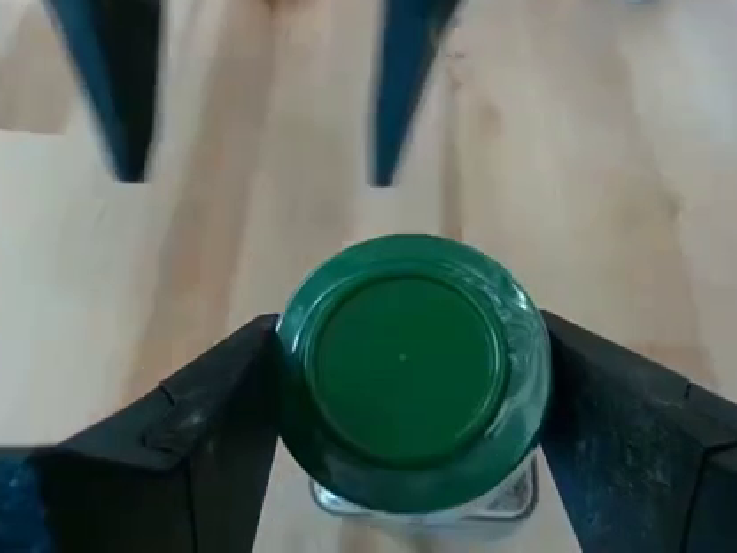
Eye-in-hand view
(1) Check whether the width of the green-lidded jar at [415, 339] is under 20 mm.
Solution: no
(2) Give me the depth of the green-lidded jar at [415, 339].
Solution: ~8.8 cm
